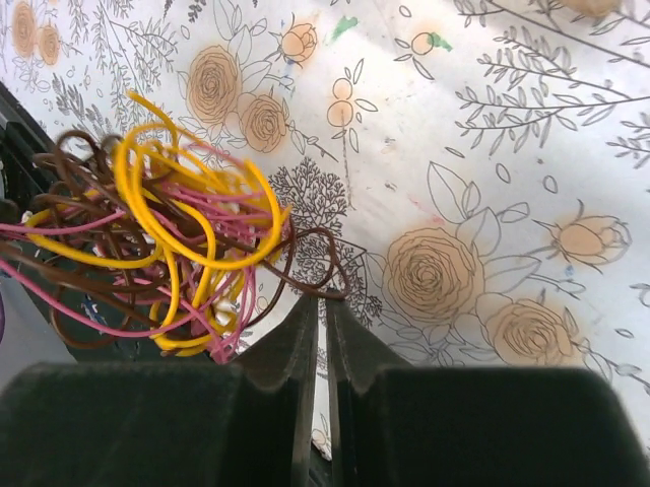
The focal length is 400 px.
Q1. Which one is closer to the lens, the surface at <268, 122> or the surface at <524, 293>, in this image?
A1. The surface at <524, 293>.

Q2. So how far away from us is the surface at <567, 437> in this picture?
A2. ~3.0 cm.

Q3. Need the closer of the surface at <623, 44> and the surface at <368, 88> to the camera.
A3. The surface at <623, 44>.

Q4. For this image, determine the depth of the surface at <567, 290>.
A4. ~13.4 cm.

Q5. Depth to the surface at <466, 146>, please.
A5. ~14.5 cm.

